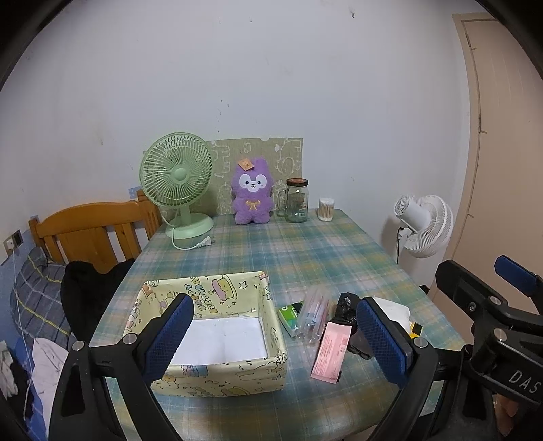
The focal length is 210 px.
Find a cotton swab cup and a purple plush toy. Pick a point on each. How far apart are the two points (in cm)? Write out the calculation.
Cotton swab cup: pixel (326, 209), depth: about 71.1 cm
Purple plush toy: pixel (253, 195), depth: about 67.2 cm
Gap across the image: about 25.6 cm
Depth gap = 71.1 - 67.2 = 3.9 cm
Straight-line distance = sqrt(gap across the image^2 + depth gap^2) = sqrt(25.6^2 + 3.9^2) = 25.9 cm
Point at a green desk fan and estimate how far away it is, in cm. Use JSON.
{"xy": [178, 183], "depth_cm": 50.2}
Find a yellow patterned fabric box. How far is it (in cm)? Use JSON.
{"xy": [217, 322], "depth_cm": 32.7}
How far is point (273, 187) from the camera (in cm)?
77.3
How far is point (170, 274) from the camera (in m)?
0.459
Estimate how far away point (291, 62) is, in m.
0.550
